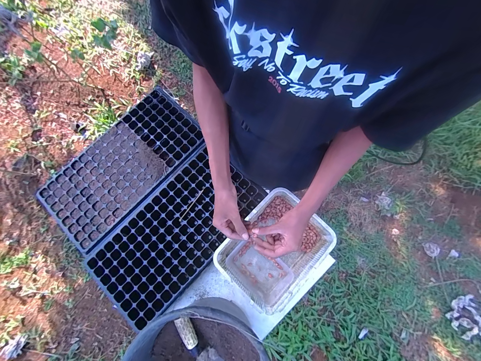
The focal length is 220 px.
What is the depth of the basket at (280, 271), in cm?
61.0
